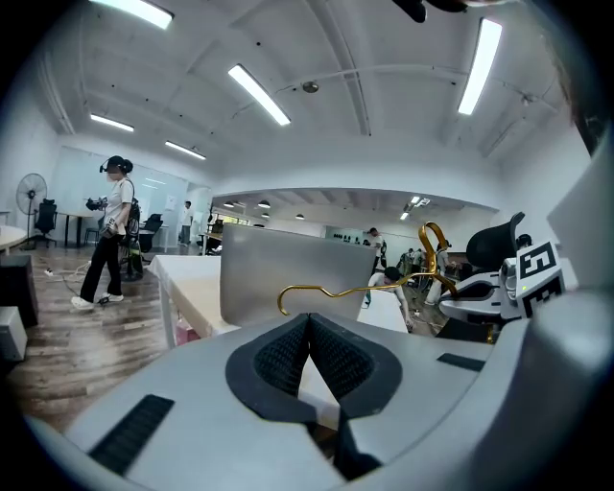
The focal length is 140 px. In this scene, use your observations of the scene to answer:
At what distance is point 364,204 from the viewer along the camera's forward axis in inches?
208.77

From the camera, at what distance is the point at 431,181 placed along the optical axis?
7.935 feet

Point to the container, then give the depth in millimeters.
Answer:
[287,279], 327 millimeters

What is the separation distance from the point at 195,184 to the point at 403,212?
851.8cm

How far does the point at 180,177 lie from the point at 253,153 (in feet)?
10.081

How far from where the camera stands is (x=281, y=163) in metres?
4.031

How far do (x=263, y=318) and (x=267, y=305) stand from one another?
0.045m

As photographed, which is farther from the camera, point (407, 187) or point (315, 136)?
point (315, 136)

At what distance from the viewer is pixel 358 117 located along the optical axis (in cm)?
247.0

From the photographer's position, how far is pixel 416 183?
8.402ft

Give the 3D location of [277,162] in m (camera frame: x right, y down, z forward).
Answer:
(-0.937, -2.531, 4.092)

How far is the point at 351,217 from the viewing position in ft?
17.692

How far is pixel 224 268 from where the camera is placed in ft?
1.077

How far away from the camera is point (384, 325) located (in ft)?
1.510

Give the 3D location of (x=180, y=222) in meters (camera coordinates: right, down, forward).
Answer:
(-5.176, -0.870, 4.771)

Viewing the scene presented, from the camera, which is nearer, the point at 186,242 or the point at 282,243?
the point at 282,243

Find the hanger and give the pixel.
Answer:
(340, 293)

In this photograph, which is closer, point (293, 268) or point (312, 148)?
point (293, 268)

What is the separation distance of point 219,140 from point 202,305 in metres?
6.116
